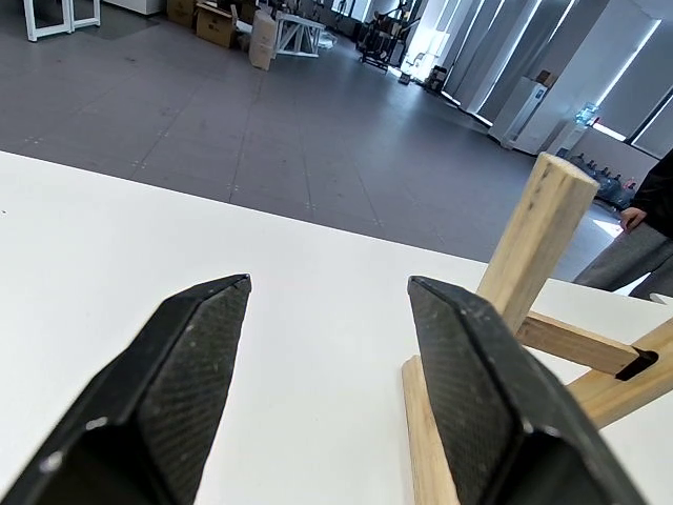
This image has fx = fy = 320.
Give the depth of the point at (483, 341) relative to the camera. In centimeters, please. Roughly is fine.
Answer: 6 centimeters
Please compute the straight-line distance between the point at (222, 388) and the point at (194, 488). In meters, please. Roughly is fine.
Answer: 0.02 meters
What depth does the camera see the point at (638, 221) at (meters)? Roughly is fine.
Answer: 1.07 meters
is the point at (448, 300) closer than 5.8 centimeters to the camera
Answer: Nope
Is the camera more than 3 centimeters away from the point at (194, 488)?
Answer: Yep
